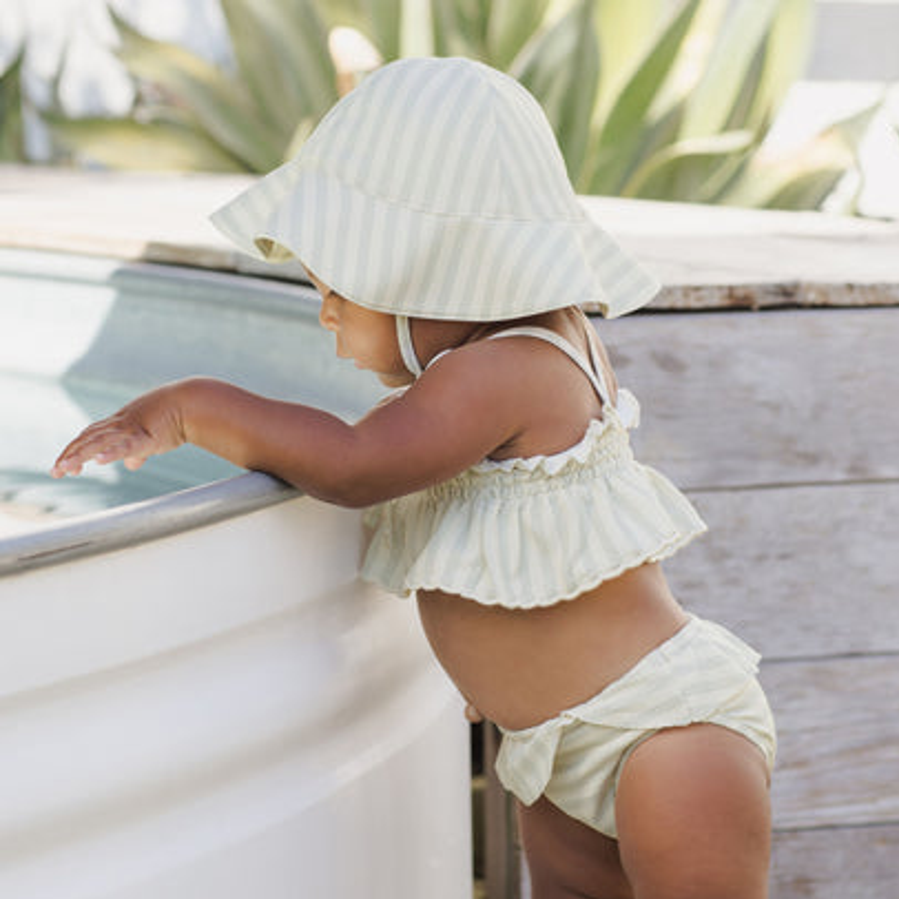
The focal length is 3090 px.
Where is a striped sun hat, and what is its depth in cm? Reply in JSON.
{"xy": [439, 204], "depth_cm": 175.8}
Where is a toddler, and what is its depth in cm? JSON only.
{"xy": [541, 610], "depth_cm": 182.6}
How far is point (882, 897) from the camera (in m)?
2.40
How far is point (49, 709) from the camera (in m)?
1.61
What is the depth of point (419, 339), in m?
1.81
